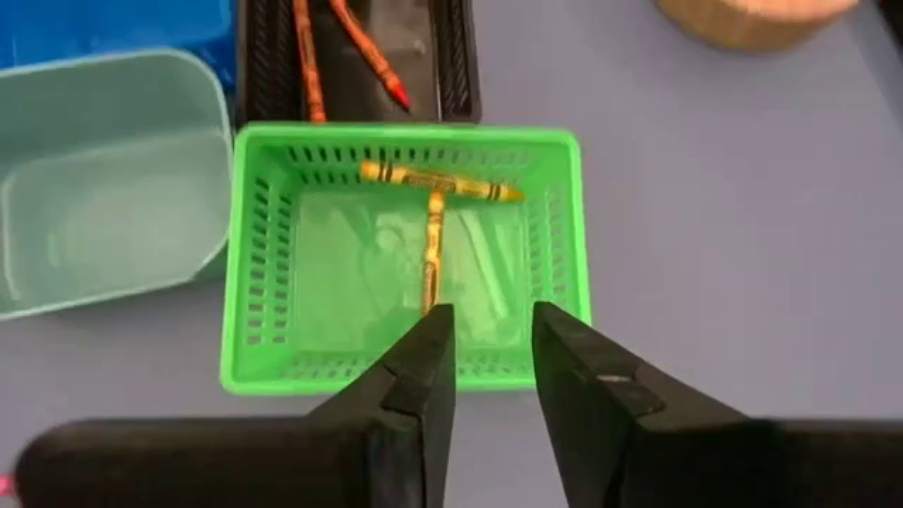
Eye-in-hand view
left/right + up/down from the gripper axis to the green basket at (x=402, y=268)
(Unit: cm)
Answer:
left 3.6 cm, down 4.0 cm
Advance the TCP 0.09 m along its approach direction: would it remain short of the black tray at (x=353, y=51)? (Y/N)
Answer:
Y
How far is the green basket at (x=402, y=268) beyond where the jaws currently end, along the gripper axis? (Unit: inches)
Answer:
5.3 in
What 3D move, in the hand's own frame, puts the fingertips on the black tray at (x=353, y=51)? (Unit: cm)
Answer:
left 6.8 cm, up 7.2 cm, forward 20.3 cm
